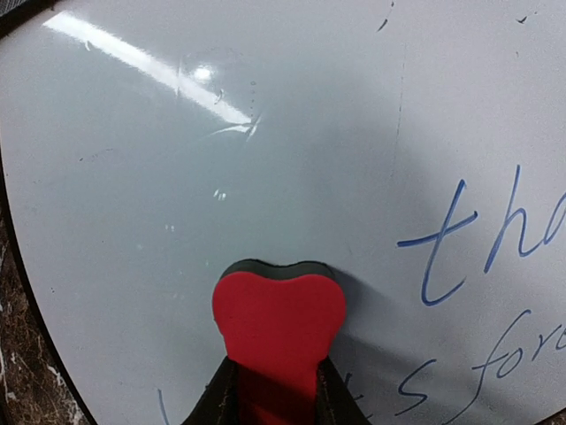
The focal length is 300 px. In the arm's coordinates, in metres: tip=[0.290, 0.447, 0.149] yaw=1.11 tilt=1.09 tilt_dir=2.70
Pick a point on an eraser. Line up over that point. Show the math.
Eraser: pixel (279, 320)
Spot straight below the gripper: (276, 367)
Gap right in the picture ≈ 0.001 m
Gap up in the picture ≈ 0.011 m
Picture right, in the arm's axes = (cos(yaw), sin(yaw)) = (cos(1.11), sin(1.11)) = (0.445, 0.896)
Picture up, in the arm's axes = (-sin(yaw), cos(yaw)) = (-0.896, 0.445)
Move = gap right × picture right + gap up × picture up = 0.001 × (0.445, 0.896) + 0.011 × (-0.896, 0.445) = (-0.009, 0.006) m
Goal = tip + move = (0.290, 0.447) + (-0.009, 0.006) = (0.281, 0.453) m
Length of the move = √((-0.009)² + 0.006²) = 0.011 m
Lined up before moving (within 0.02 m)? 0.011 < 0.02, so yes
